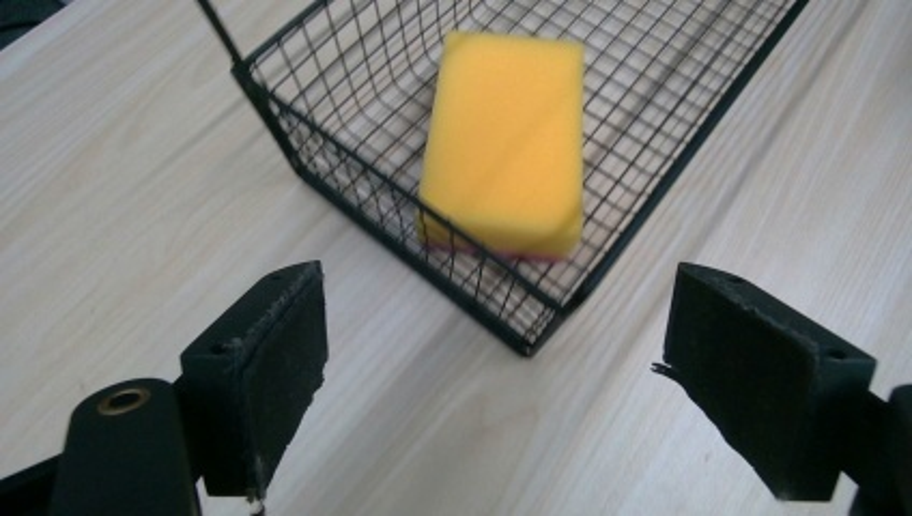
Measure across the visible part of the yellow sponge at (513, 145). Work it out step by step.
Actual size ≈ 6.6 cm
Edges: (428, 138), (578, 151)
Size in the image = √((578 − 428)² + (151 − 138)²) = 151 px
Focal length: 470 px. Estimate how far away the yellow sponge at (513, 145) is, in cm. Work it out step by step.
Distance = focal length × actual size ÷ size in the image = 470 × 6.6 ÷ 151 = 20.5 cm
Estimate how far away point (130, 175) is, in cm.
24.2
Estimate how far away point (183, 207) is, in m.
0.234
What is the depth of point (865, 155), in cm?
24.0
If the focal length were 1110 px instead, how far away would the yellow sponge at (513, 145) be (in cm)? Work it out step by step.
Distance = focal length × actual size ÷ size in the image = 1110 × 6.6 ÷ 151 = 48.5 cm
